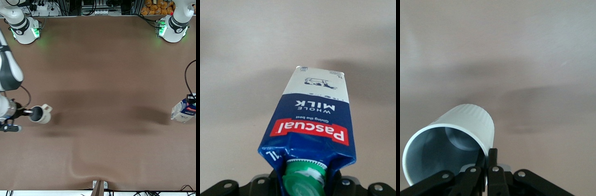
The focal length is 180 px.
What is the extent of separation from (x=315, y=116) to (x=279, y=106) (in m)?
0.037

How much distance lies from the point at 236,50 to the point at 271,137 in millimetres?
331

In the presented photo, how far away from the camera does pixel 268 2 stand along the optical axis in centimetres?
37.2

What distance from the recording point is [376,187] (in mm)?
102

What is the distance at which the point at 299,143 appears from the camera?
12.0 cm

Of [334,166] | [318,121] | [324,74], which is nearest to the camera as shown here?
[334,166]

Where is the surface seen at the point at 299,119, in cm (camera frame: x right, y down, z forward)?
(0.1, 1.7, 14.3)

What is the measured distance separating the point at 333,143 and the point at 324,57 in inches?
11.69

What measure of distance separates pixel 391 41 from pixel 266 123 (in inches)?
13.37

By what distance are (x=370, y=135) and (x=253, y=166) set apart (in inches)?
12.80

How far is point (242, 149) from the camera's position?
0.496 meters

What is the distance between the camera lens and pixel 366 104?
411mm

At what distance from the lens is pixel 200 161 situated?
20.65 inches

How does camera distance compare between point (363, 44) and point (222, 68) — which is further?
point (222, 68)

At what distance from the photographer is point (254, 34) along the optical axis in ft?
1.298

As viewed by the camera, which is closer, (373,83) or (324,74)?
(324,74)

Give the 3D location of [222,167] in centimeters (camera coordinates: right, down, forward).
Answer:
(-20.7, 19.2, 52.3)

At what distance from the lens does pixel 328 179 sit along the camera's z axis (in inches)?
4.66

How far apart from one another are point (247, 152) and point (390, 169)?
15.21 inches

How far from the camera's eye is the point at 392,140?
0.432 metres

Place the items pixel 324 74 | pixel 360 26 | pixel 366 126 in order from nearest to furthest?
1. pixel 324 74
2. pixel 360 26
3. pixel 366 126

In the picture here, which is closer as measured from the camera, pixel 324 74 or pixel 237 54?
pixel 324 74

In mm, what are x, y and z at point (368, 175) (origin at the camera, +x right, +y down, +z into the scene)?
(192, 213, 474)
